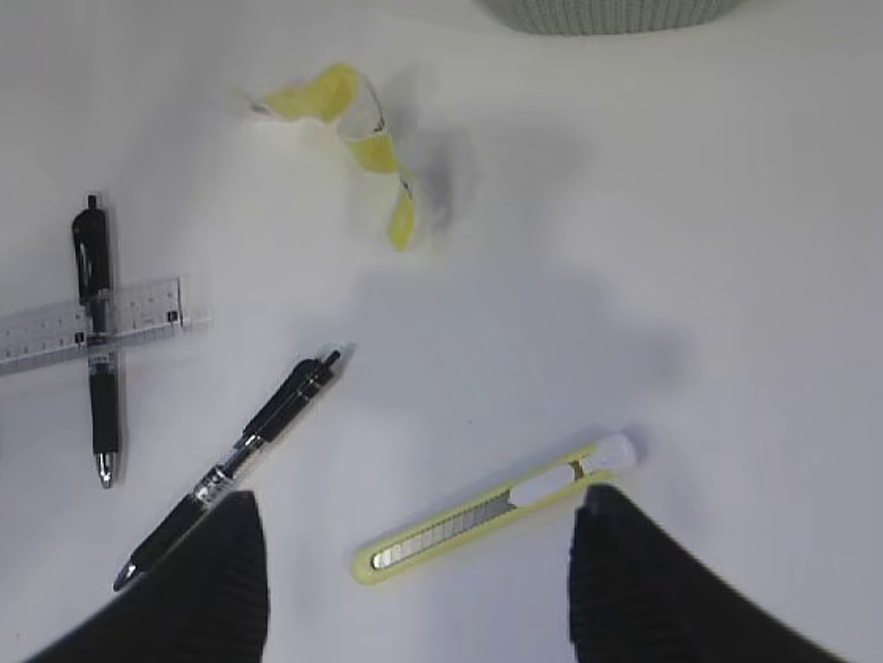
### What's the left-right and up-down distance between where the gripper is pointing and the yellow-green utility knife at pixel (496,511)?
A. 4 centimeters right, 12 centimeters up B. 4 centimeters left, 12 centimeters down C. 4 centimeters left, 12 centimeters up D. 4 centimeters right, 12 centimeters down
D

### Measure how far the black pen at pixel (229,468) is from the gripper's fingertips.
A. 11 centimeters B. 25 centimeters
B

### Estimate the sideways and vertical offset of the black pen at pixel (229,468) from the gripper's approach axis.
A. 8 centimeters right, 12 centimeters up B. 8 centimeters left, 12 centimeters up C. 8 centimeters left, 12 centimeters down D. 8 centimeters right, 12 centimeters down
C

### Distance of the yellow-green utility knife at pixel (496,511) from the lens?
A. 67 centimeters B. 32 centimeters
B

